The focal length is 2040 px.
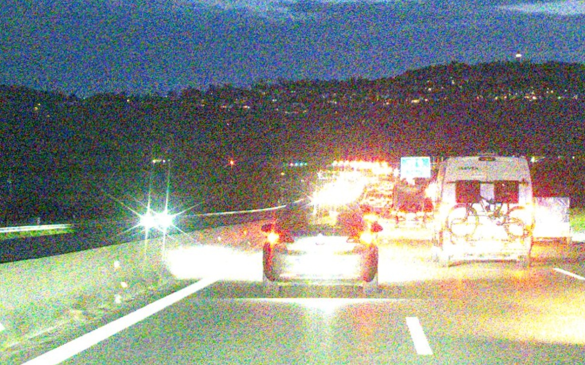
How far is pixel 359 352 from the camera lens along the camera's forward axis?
2015 cm

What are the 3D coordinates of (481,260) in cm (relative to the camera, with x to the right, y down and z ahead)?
(408, 167, 4373)

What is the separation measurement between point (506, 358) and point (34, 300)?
547 centimetres

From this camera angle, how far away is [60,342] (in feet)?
71.0

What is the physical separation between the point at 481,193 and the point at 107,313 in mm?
17806

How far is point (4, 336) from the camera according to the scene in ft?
65.2

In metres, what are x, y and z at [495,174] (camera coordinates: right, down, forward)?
(4.29, -0.18, 42.93)

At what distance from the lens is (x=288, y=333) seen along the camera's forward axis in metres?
23.1

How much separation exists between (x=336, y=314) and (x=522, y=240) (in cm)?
1623

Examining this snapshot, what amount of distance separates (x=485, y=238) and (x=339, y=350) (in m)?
21.8

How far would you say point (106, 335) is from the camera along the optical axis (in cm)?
2275

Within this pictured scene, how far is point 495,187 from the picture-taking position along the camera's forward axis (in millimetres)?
42917

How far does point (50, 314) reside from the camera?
74.6 feet

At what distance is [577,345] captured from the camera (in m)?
21.4

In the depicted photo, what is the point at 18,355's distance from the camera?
19.5m

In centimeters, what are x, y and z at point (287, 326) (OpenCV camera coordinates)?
(-6, 171, 2433)
